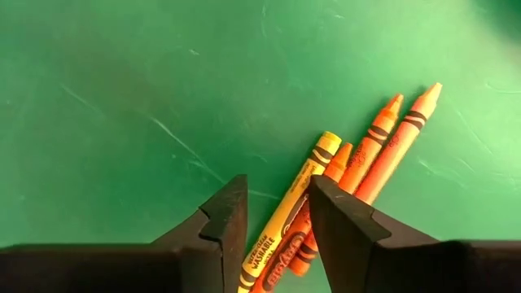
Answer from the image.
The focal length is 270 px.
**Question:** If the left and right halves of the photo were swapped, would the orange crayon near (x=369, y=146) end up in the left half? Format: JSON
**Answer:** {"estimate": "yes"}

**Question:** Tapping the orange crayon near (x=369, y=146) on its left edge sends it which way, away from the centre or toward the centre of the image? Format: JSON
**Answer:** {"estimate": "away from the centre"}

